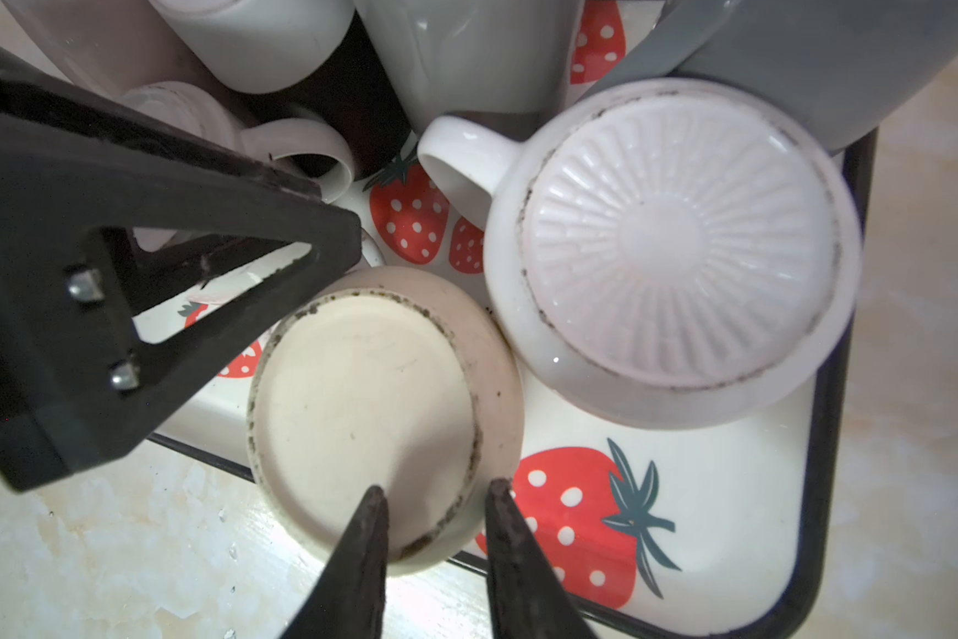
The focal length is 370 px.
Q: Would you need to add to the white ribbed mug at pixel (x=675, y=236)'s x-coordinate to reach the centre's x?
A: no
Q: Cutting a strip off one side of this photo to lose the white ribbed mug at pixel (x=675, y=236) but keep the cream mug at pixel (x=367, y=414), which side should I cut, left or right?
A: right
